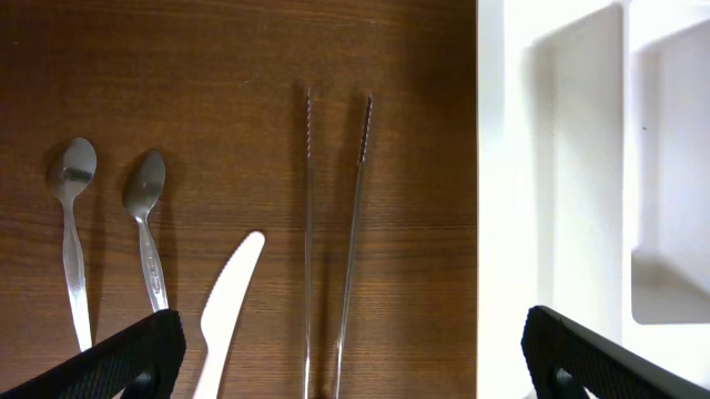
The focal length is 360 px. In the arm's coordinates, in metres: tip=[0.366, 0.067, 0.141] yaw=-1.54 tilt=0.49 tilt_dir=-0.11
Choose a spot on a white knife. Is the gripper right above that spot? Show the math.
White knife: at (223, 306)
Going straight down, the gripper lands at: (338, 256)
Offset right in the image ≈ -0.076 m
Offset up in the image ≈ -0.033 m
Image right, in the arm's axes = (cos(yaw), sin(yaw)) = (cos(-1.54), sin(-1.54)) = (0.031, -1.000)
Image up, in the arm's axes = (-sin(yaw), cos(yaw)) = (1.000, 0.031)
Move = offset right × image right + offset up × image up = -0.076 × (0.031, -1.000) + (-0.033) × (1.000, 0.031) = (-0.035, 0.075) m
Target = tip + move = (0.366, 0.067) + (-0.035, 0.075) = (0.331, 0.142) m
Distance to move = √((-0.035)² + 0.075²) = 0.083 m
Lined up (within 0.02 m)? 0.083 ≥ 0.02, so no
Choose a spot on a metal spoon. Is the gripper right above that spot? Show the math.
Metal spoon: at (144, 186)
Going straight down, the gripper lands at: (338, 256)
Offset right in the image ≈ -0.127 m
Offset up in the image ≈ 0.046 m
Image right, in the arm's axes = (cos(yaw), sin(yaw)) = (cos(-1.54), sin(-1.54)) = (0.031, -1.000)
Image up, in the arm's axes = (-sin(yaw), cos(yaw)) = (1.000, 0.031)
Move = offset right × image right + offset up × image up = -0.127 × (0.031, -1.000) + 0.046 × (1.000, 0.031) = (0.042, 0.128) m
Target = tip + move = (0.366, 0.067) + (0.042, 0.128) = (0.408, 0.195) m
Distance to move = √(0.042² + 0.128²) = 0.135 m
Lined up (within 0.02 m)? 0.135 ≥ 0.02, so no
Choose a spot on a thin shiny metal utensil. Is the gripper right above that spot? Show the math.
Thin shiny metal utensil: at (368, 112)
Going straight down, the gripper lands at: (338, 256)
Offset right in the image ≈ 0.020 m
Offset up in the image ≈ 0.099 m
Image right, in the arm's axes = (cos(yaw), sin(yaw)) = (cos(-1.54), sin(-1.54)) = (0.031, -1.000)
Image up, in the arm's axes = (-sin(yaw), cos(yaw)) = (1.000, 0.031)
Move = offset right × image right + offset up × image up = 0.020 × (0.031, -1.000) + 0.099 × (1.000, 0.031) = (0.100, -0.017) m
Target = tip + move = (0.366, 0.067) + (0.100, -0.017) = (0.466, 0.050) m
Distance to move = √(0.100² + (-0.017)²) = 0.101 m
Lined up (within 0.02 m)? 0.101 ≥ 0.02, so no
